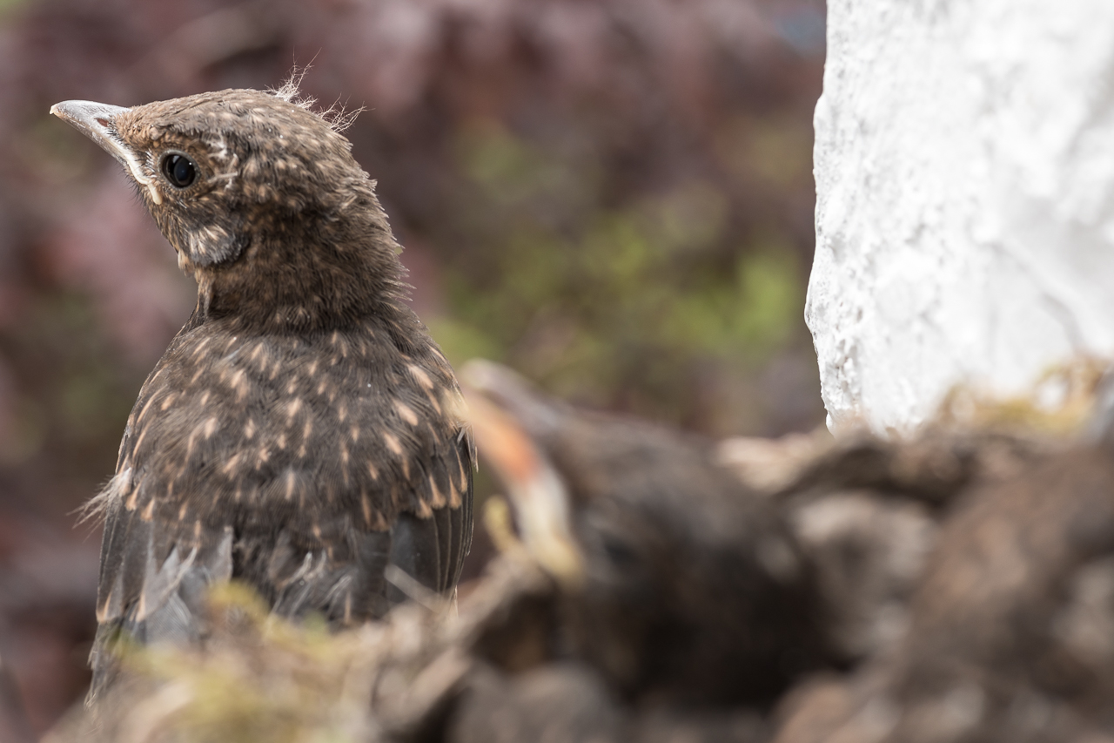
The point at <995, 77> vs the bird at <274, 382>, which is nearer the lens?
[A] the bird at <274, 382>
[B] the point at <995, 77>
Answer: [B] the point at <995, 77>
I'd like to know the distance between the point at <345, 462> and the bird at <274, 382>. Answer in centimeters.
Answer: 2.1 cm
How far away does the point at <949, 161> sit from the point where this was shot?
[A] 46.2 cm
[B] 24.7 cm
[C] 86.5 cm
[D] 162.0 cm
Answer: [B] 24.7 cm
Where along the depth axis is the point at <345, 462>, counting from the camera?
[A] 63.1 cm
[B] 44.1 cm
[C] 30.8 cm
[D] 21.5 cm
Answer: [C] 30.8 cm
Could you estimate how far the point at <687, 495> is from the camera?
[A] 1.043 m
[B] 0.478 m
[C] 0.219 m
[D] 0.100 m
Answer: [C] 0.219 m
